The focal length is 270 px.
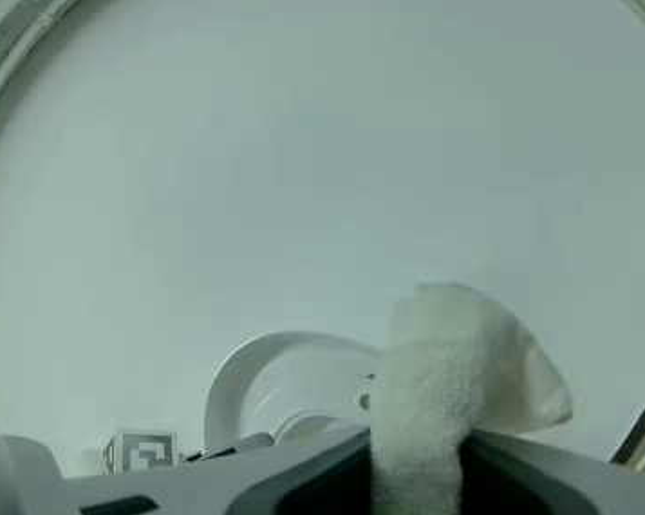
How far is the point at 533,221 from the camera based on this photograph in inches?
19.44

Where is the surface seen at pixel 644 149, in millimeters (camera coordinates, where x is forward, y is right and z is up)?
(469, 987, 422)

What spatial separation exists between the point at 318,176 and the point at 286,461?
55.1cm

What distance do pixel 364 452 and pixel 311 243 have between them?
0.487 meters

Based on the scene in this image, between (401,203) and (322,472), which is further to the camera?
(401,203)

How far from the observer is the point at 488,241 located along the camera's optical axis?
1.647 feet

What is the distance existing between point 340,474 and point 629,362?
88.3 centimetres

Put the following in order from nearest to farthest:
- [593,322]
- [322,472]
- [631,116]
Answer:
[322,472] < [593,322] < [631,116]

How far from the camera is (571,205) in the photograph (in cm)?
48.4

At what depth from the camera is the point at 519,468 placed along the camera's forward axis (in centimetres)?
4.7

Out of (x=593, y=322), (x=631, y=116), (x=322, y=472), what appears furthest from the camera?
(x=631, y=116)

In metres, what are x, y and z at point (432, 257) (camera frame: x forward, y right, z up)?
(0.513, 0.216, 0.003)

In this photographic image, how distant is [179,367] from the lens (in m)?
0.557

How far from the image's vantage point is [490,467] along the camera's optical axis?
0.053 meters

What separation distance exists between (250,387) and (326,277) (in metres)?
0.240

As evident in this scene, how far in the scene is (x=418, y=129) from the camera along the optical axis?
22.11 inches

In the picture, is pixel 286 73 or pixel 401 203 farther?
pixel 286 73

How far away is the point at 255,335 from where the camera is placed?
1.775 ft

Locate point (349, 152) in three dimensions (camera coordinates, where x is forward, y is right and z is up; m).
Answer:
(0.572, 0.049, 0.221)

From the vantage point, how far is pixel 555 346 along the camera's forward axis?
0.440 metres

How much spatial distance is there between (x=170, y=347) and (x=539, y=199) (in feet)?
2.905

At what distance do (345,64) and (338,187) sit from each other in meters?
0.331
